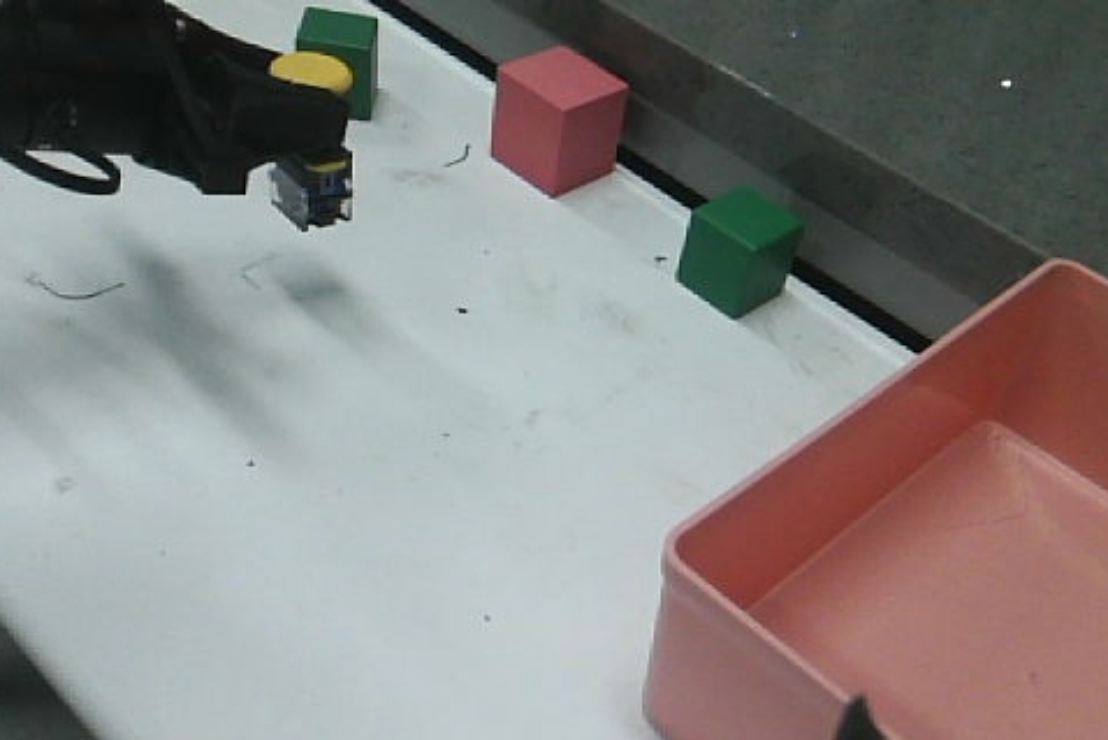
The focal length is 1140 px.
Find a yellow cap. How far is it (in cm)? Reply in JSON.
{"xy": [300, 68], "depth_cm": 54.1}
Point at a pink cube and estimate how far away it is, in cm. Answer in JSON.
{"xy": [557, 105], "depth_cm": 68.8}
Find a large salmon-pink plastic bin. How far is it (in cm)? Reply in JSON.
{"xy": [1037, 550], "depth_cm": 56.9}
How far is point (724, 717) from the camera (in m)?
0.428
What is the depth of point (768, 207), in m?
0.664
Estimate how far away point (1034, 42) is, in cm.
76.2
